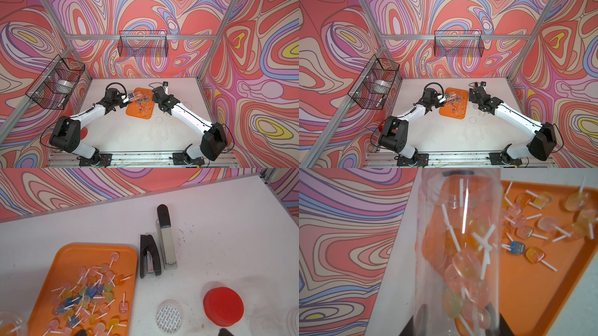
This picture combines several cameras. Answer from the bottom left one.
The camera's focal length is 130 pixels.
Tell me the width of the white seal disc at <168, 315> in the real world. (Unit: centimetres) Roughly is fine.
Close to 5 centimetres.

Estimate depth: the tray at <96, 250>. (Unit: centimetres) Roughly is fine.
37 centimetres or so.

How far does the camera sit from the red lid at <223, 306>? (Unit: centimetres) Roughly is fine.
About 26 centimetres.

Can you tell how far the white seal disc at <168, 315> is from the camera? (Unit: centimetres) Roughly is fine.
Close to 29 centimetres.

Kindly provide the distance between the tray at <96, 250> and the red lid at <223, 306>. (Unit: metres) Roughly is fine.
It's about 0.33 metres.

